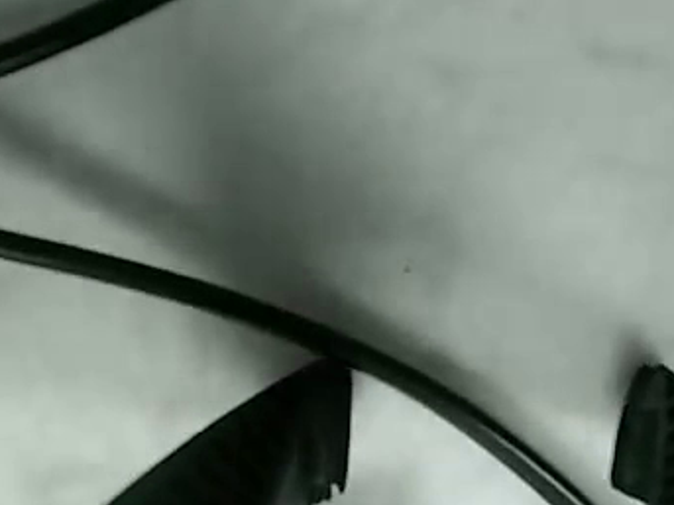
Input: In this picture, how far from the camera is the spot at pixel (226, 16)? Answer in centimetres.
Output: 10.1 cm
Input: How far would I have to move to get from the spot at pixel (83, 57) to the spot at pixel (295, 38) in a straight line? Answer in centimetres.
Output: 2.4 cm
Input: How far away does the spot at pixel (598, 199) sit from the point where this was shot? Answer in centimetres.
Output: 11.2 cm
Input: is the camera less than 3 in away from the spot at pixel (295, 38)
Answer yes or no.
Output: no
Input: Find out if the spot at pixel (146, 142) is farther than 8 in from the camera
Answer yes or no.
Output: no
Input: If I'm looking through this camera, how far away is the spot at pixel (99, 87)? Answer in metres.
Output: 0.103 m
